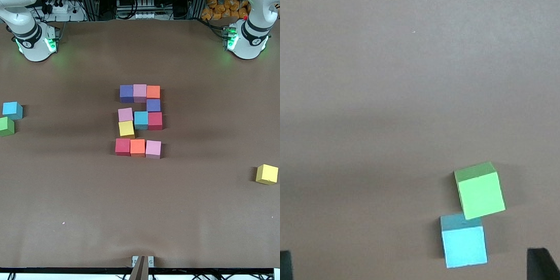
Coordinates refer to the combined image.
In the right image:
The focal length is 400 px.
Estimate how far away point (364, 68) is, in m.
0.60
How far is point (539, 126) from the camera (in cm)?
62.2
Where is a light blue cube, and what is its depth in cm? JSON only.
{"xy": [464, 241], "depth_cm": 58.7}
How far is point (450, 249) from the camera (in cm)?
58.8
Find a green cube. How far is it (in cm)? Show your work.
Pixel: (480, 191)
Edges: (473, 166), (486, 215)
Size in pixels = √((486 − 473)² + (215 − 166)²) = 51 px
True size ≈ 7.4 cm
Distance = focal length × true size ÷ size in pixels = 400 × 7.4 ÷ 51 = 58.0 cm
